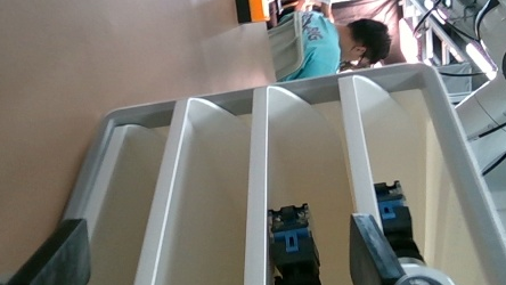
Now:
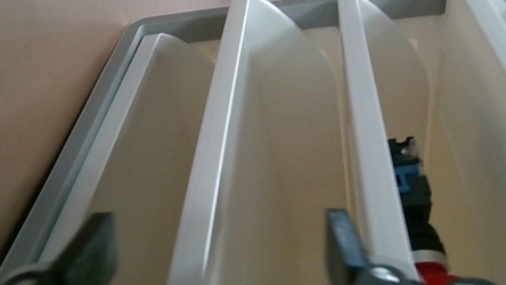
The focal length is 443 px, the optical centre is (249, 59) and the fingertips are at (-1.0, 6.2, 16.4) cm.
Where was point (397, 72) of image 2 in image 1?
[312, 145]
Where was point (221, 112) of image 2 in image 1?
[166, 189]
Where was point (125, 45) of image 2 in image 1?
[100, 137]
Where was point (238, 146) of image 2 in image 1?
[181, 210]
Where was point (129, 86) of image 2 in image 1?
[105, 171]
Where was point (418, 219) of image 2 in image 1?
[308, 271]
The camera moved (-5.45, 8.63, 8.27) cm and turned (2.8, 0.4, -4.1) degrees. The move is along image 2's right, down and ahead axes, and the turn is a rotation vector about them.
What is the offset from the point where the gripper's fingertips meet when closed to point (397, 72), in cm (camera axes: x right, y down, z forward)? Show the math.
In image 1: (312, 145)
Lens distortion: small
Without the rotation = (312, 145) rotated by (-2.8, -0.4, 4.1) degrees = (302, 172)
Shift in y = 172 - 72 = 100 px
Pixels from centre = 172 - 59 = 113 px
Depth = (focal length * move down - pixels from centre * move ahead) / shift = (443 * 8.63 - 113 * 8.27) / 100 = (3823.09 - 934.51) / 100 = 2888.58 / 100 = 28.9 cm
Right of the camera = (x - centre x) * depth / focal length = (397 - 249) * 28.9 / 443 = 9.7 cm
Down from the camera = (y - centre y) * depth / focal length = (72 - 59) * 28.9 / 443 = 0.8 cm
Offset = (right, down, depth) - fingertips = (9.7, 0.8, 28.9) - (-1.0, 6.2, 16.4) = (10.7, -5.4, 12.5) cm
Between the fingers? no
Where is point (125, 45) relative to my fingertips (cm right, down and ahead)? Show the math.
In image 1: (100, 137)
Lens distortion: small
Without the rotation = (100, 137) rotated by (-2.8, -0.4, 4.1) degrees = (89, 149)
Shift in y = 149 - 45 = 104 px
Pixels from centre = 149 - 59 = 90 px
Depth = (focal length * move down - pixels from centre * move ahead) / shift = (443 * 8.63 - 90 * 8.27) / 104 = (3823.09 - 744.3) / 104 = 3078.79 / 104 = 29.6 cm
Right of the camera = (x - centre x) * depth / focal length = (125 - 249) * 29.6 / 443 = -8.3 cm
Down from the camera = (y - centre y) * depth / focal length = (45 - 59) * 29.6 / 443 = -0.9 cm
Offset = (right, down, depth) - fingertips = (-8.3, -0.9, 29.6) - (-1.0, 6.2, 16.4) = (-7.3, -7.1, 13.2) cm
Between the fingers? no
